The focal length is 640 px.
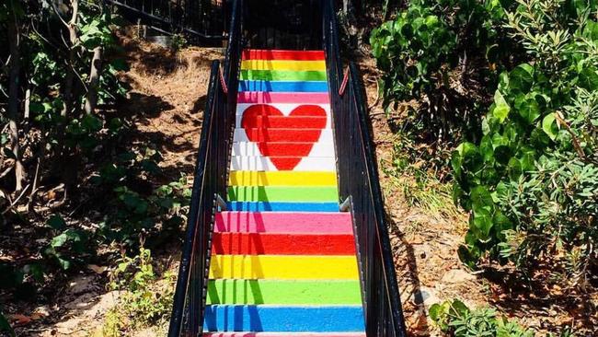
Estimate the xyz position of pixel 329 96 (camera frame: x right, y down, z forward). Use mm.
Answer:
(346, -811, 7176)

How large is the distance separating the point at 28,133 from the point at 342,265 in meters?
4.55

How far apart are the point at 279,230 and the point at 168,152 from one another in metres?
3.75

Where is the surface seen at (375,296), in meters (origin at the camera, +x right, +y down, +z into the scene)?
(0.45, 0.75, 3.75)

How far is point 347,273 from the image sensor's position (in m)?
4.71

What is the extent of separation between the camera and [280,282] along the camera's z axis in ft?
14.8

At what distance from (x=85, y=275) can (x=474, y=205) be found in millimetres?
3738

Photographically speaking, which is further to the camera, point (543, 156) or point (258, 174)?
point (258, 174)

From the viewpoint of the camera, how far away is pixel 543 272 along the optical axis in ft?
18.8

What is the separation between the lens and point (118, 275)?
596 centimetres

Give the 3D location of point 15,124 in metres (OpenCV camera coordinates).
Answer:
(-2.95, -0.45, 6.63)

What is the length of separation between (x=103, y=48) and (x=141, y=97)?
2526mm

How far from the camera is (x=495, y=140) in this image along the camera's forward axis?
14.3ft

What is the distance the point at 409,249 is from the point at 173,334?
363 cm

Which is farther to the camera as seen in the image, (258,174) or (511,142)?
(258,174)

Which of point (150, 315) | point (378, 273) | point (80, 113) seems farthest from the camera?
point (80, 113)

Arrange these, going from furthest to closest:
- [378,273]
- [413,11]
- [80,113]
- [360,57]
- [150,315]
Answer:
[360,57], [80,113], [413,11], [150,315], [378,273]

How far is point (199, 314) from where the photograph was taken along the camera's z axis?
3930 mm

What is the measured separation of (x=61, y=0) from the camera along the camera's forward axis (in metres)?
7.47

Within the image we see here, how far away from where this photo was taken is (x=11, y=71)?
6.64 metres

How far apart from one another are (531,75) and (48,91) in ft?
22.7

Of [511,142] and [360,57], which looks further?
[360,57]

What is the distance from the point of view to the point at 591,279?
18.6 ft
